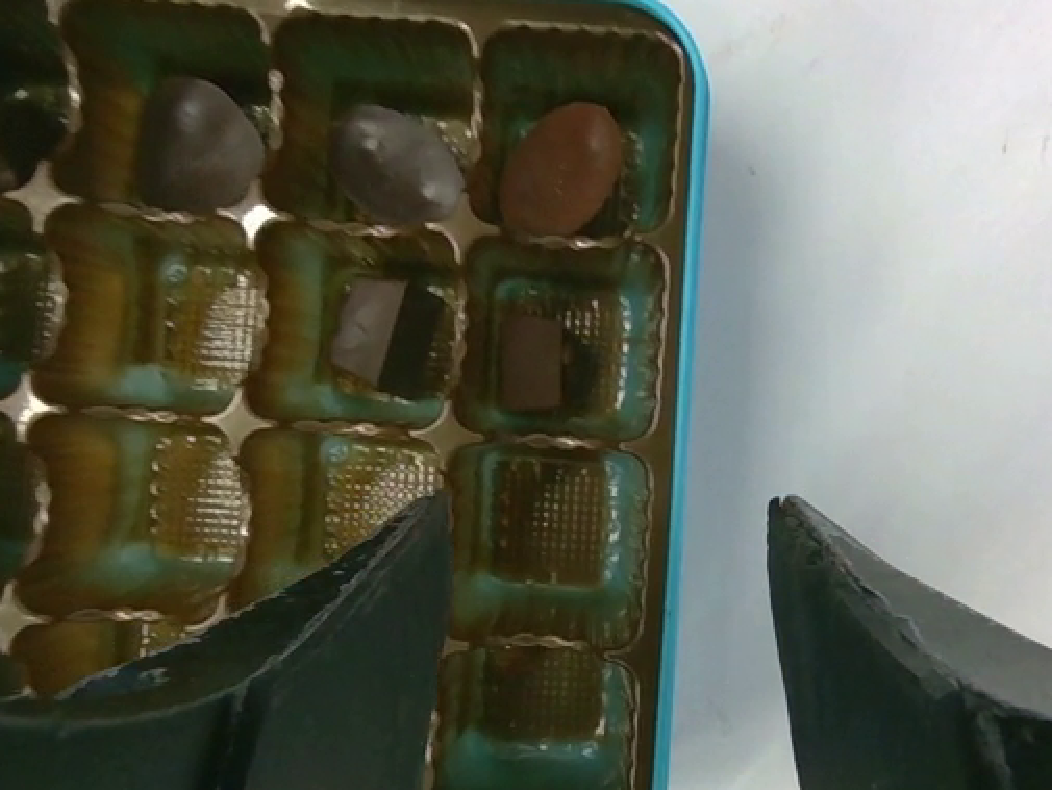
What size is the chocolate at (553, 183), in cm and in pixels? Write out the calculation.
Real span ≈ 3.2 cm
Edge pixels: (518, 230), (607, 112)
Apparent span = √((607 − 518)² + (230 − 112)²) = 148 px
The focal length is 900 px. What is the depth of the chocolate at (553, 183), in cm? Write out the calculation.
Depth = focal length × real span / apparent span = 900 × 3.2 / 148 = 19.5 cm
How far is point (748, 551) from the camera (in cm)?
23.5
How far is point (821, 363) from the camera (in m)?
0.236
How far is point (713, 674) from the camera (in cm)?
23.4
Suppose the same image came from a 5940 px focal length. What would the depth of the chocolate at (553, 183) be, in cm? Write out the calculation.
Depth = focal length × real span / apparent span = 5940 × 3.2 / 148 = 128.4 cm
